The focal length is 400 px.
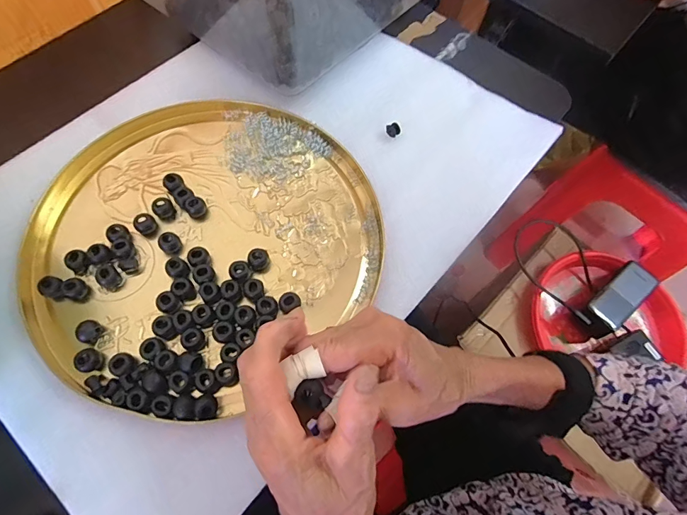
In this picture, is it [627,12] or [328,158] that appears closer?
[328,158]

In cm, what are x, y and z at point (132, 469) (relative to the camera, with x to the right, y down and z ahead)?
(-15.2, 15.3, 28.3)

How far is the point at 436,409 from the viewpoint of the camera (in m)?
0.243

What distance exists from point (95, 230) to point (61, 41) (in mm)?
288

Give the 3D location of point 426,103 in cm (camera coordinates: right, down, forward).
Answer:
(8.7, -16.2, 42.1)

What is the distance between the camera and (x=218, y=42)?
1.373ft

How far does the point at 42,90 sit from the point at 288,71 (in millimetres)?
328

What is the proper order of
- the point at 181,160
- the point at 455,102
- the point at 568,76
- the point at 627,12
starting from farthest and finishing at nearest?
the point at 568,76 → the point at 627,12 → the point at 455,102 → the point at 181,160

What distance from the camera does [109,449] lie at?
0.941 ft

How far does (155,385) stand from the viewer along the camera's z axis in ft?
0.934

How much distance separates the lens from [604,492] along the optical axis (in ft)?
1.883

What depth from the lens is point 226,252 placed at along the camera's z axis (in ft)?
1.123

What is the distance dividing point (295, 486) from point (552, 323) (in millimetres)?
559

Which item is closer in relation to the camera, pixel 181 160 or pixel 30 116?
pixel 181 160

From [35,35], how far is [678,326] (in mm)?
962

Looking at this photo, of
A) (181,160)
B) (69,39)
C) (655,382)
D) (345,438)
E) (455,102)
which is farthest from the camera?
(69,39)

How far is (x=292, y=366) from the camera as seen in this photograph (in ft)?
0.748

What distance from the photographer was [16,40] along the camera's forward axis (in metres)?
0.434

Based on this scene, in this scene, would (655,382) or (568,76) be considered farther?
(568,76)

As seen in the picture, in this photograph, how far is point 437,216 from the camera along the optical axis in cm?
38.3

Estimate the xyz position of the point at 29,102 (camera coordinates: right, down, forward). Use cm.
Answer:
(-37.7, -18.7, 47.6)

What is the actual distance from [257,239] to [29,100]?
36.8cm

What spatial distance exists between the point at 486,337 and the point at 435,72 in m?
0.385
